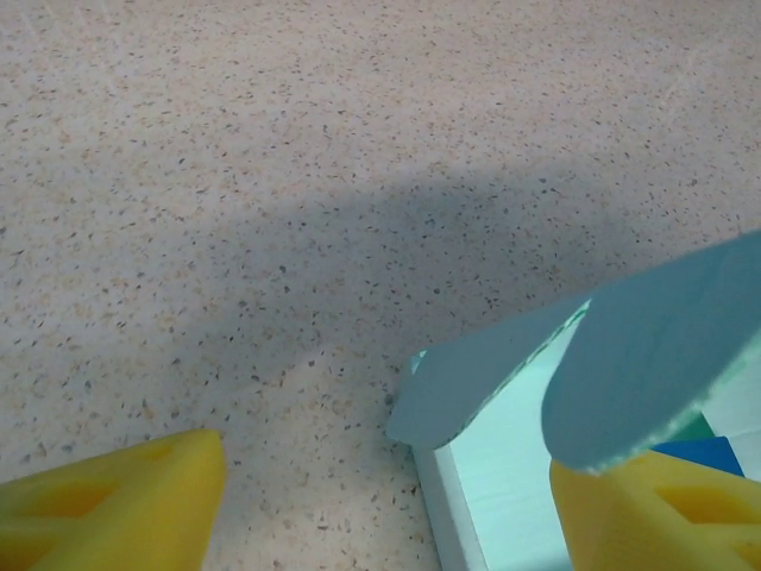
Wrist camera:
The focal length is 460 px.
### Based on this wrist cam shot, is the small blue block left of where the TCP is now? (yes/no)
no

### How far in the gripper's pointing direction does the small blue block lie beyond the fingertips (cm)?
6.7 centimeters in the pointing direction.

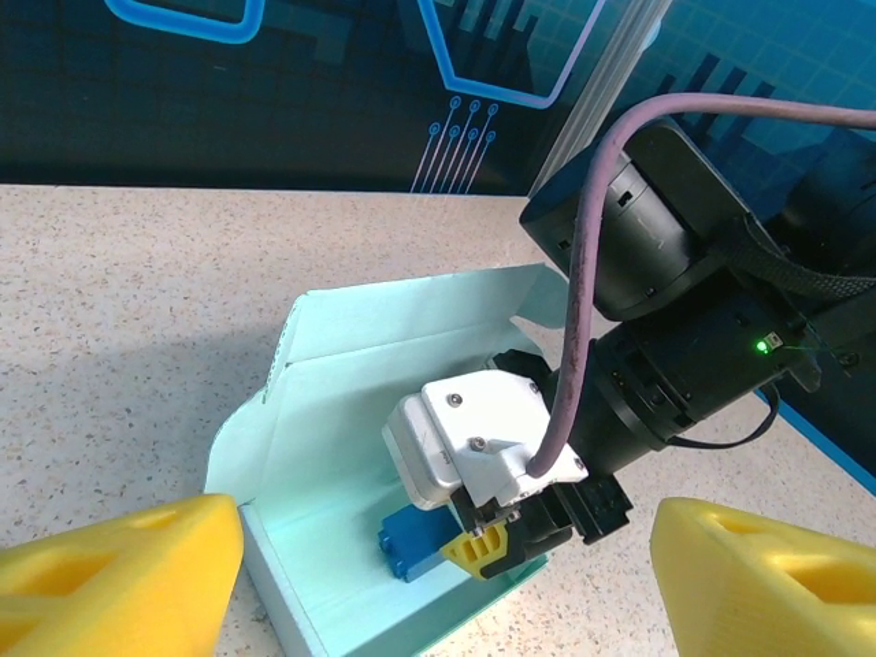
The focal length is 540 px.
### Based on this wrist cam shot, is the small blue block left of where the TCP is now? (yes/no)
yes

### How far in the gripper's pointing direction does the small blue block lie beyond the fingertips (cm)?
15.2 centimeters in the pointing direction.

